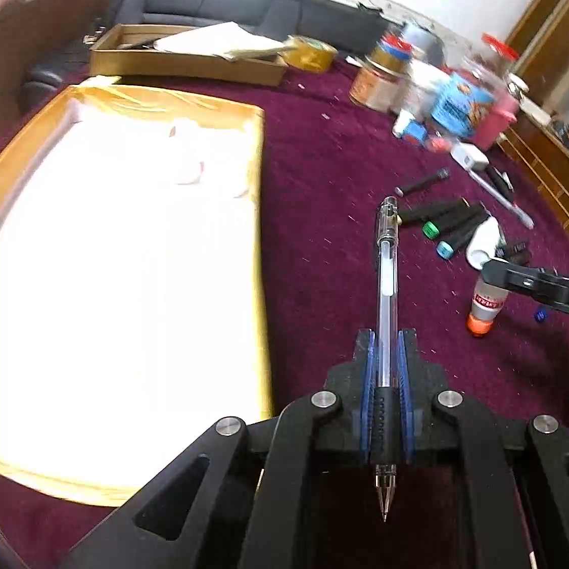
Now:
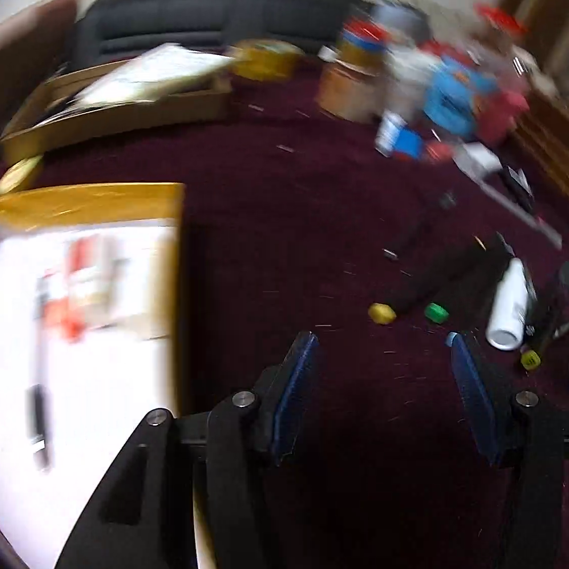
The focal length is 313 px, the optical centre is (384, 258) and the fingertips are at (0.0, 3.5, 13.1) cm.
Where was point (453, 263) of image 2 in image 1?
[445, 205]
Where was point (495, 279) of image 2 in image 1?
[475, 223]
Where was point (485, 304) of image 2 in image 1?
[468, 234]
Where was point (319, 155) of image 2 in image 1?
[348, 125]
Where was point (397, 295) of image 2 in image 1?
[402, 214]
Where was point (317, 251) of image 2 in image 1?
[346, 178]
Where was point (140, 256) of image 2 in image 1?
[226, 149]
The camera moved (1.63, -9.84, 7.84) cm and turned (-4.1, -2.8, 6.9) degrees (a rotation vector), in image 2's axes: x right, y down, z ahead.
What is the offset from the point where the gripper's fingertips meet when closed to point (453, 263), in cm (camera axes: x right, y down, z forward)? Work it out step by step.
Same point in image 1: (445, 205)
Lens distortion: small
With the camera's turn undone = (445, 205) rotated by (4.1, 2.8, -6.9) degrees = (454, 173)
Shift in y = 173 - 263 = -90 px
Pixels from centre = 173 - 258 = -85 px
Depth = (focal length · move down - pixels from centre · move ahead) / shift = (313 · (-9.84) - (-85) · 7.84) / (-90) = (-3079.92 - (-666.4)) / (-90) = -2413.52 / (-90) = 26.8 cm
Right of the camera = (x - centre x) · depth / focal length = (453 - 384) · 26.8 / 313 = 5.9 cm
Down from the camera = (y - centre y) · depth / focal length = (263 - 258) · 26.8 / 313 = 0.4 cm
From the fingertips = (right, down, depth) - fingertips = (5.9, 0.4, 26.8) - (0.0, 3.5, 13.1) = (5.9, -3.1, 13.7) cm
Between the fingers? no
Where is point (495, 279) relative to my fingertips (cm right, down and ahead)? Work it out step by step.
Same point in image 1: (475, 223)
Lens distortion: small
With the camera's turn undone = (475, 223) rotated by (4.1, 2.8, -6.9) degrees = (487, 187)
Shift in y = 187 - 279 = -92 px
Pixels from centre = 187 - 258 = -71 px
Depth = (focal length · move down - pixels from centre · move ahead) / shift = (313 · (-9.84) - (-71) · 7.84) / (-92) = (-3079.92 - (-556.64)) / (-92) = -2523.28 / (-92) = 27.4 cm
Right of the camera ≈ 10.2 cm
Down from the camera ≈ 1.9 cm
From the fingertips = (right, down, depth) - fingertips = (10.2, 1.9, 27.4) - (0.0, 3.5, 13.1) = (10.2, -1.6, 14.3) cm
Between the fingers? no
